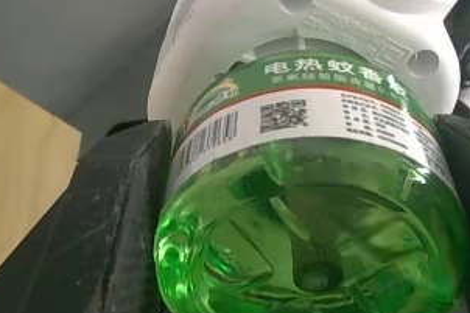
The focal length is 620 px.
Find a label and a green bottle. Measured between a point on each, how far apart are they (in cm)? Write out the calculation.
Label: at (290, 95), depth ~ 8.3 cm
Green bottle: at (310, 249), depth ~ 8.2 cm
Difference in the image plane ~ 2.1 cm
Depth difference = 8.3 - 8.2 = 0.1 cm
Total distance = sqrt(difference in the image plane**2 + depth difference**2) = sqrt(2.1**2 + 0.1**2) = 2.1 cm
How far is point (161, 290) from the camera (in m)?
0.086
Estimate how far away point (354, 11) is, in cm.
10.2
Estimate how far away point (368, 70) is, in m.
0.090
